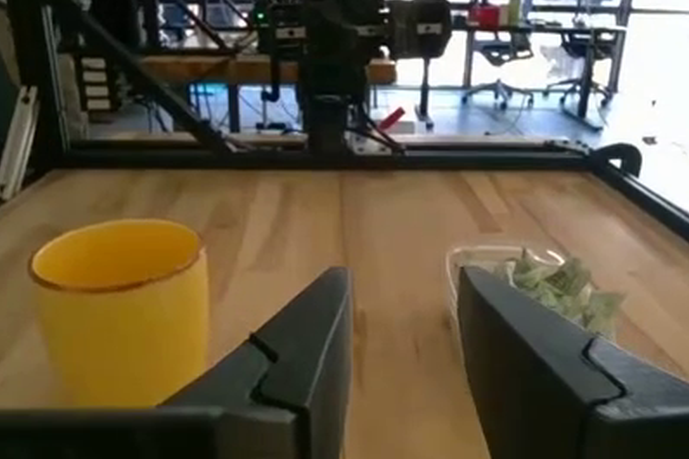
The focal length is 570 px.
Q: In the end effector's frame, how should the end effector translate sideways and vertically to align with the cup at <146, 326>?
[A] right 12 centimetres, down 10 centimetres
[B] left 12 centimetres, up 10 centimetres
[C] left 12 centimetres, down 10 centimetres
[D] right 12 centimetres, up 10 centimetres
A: [C] left 12 centimetres, down 10 centimetres
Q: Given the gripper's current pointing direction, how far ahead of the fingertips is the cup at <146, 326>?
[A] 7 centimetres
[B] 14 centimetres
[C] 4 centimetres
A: [B] 14 centimetres
